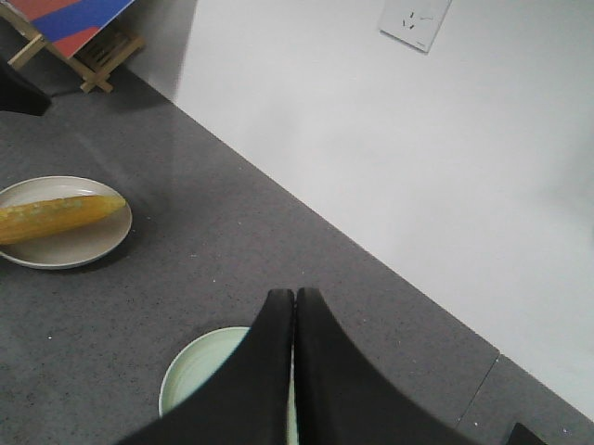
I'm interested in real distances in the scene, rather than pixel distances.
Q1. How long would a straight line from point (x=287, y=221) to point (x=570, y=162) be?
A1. ~45.8 centimeters

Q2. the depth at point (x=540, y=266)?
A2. Roughly 65.5 centimeters from the viewpoint.

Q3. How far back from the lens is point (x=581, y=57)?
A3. Its depth is about 54.3 centimeters.

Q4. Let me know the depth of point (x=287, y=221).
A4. It's 85.2 centimeters away.

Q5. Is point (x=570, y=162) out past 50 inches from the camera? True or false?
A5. False.

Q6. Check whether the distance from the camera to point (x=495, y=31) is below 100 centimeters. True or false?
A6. True.

